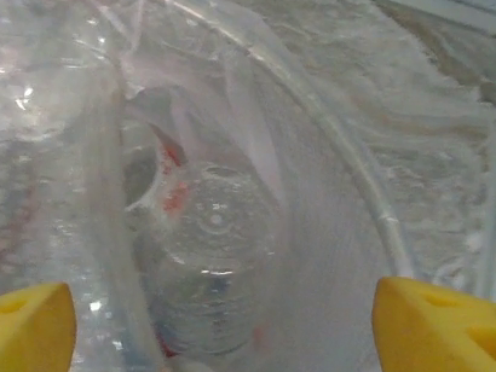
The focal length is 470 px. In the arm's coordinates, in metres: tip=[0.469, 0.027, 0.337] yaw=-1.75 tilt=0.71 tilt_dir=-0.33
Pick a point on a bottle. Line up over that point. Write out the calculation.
Bottle: pixel (211, 248)
Where the gripper would land: (192, 276)
Gap right in the image ≈ 0.008 m
Gap up in the image ≈ 0.011 m
Image right, in the arm's axes = (cos(yaw), sin(yaw)) = (cos(-1.75), sin(-1.75)) = (-0.178, -0.984)
Image up, in the arm's axes = (-sin(yaw), cos(yaw)) = (0.984, -0.178)
Move = gap right × image right + gap up × image up = 0.008 × (-0.178, -0.984) + 0.011 × (0.984, -0.178) = (0.009, -0.010) m
New position = tip + move = (0.469, 0.027) + (0.009, -0.010) = (0.478, 0.017) m
Distance to move = √(0.009² + (-0.010)²) = 0.013 m
Lined up already (within 0.02 m)? 0.013 < 0.02, so yes
